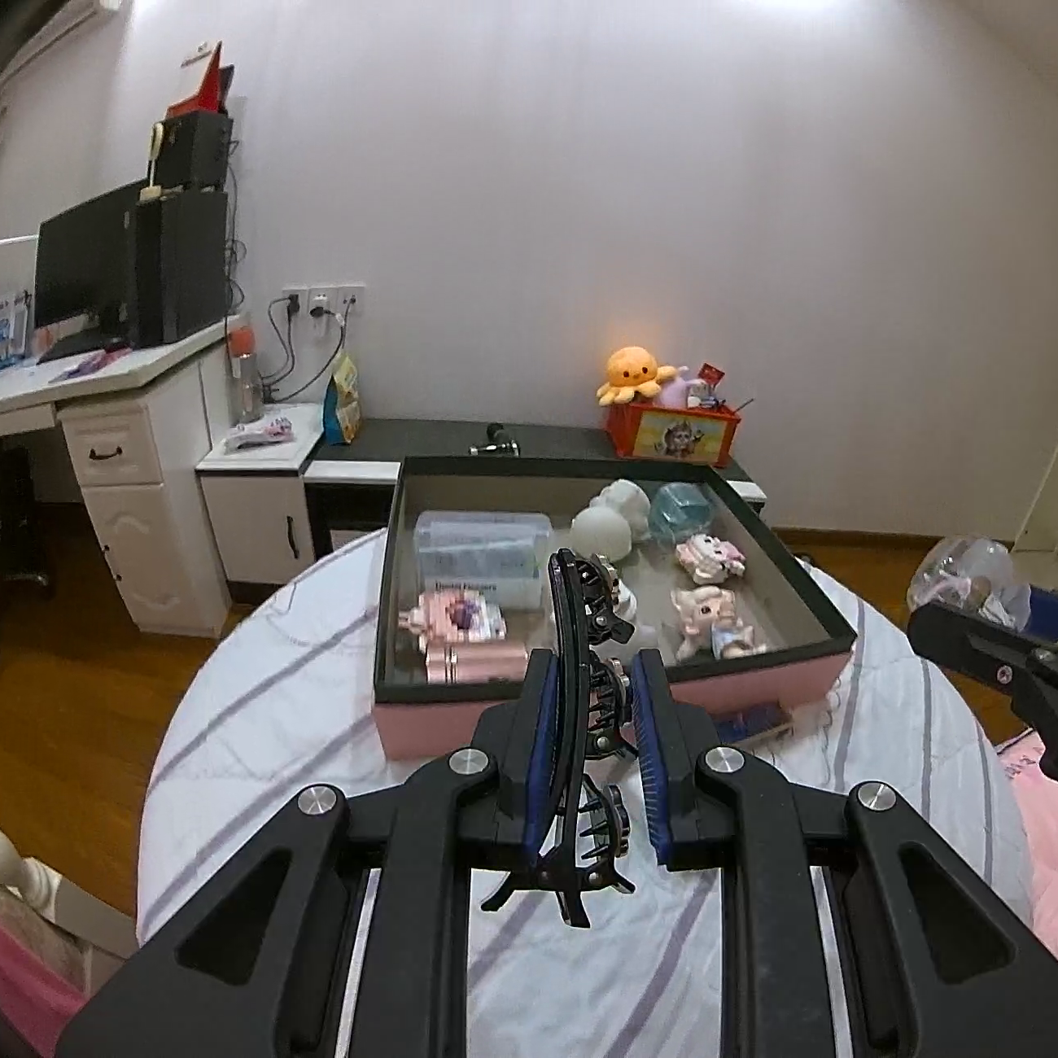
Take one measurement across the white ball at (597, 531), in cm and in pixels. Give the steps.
Physical span ≈ 4.7 cm
Edges: (571, 525), (632, 539)
Span in pixels = √((632 - 571)² + (539 - 525)²) = 63 px
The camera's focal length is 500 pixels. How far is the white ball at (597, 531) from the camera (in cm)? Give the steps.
Distance = focal length × physical span / span in pixels = 500 × 4.7 / 63 = 37.3 cm
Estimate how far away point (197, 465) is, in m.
0.933
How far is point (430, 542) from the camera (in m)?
0.294
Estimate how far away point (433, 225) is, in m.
1.084
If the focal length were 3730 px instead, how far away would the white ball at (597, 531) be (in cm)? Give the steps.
Distance = focal length × physical span / span in pixels = 3730 × 4.7 / 63 = 278.3 cm
